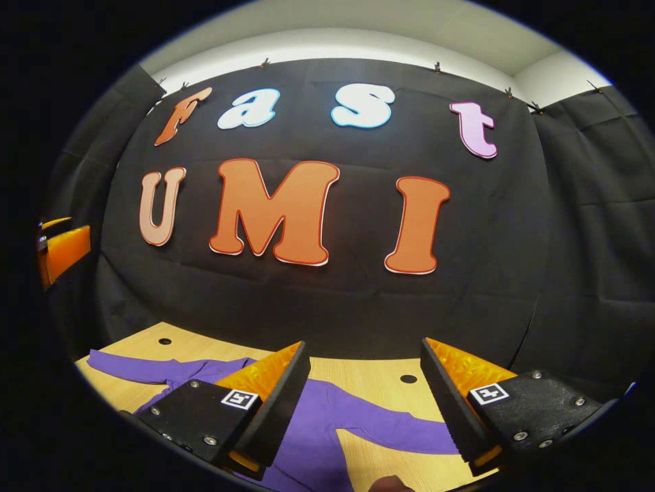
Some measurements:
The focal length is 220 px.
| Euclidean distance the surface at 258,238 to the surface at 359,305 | 35.2 cm. |
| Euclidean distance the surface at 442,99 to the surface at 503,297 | 79.8 cm. |
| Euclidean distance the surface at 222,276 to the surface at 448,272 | 67.4 cm. |
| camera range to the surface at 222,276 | 60.4 cm. |
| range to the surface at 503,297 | 55.6 cm. |
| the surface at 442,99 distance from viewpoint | 48.6 cm. |
